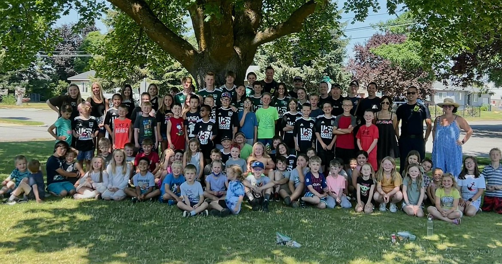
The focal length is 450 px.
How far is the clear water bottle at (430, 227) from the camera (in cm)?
601.2
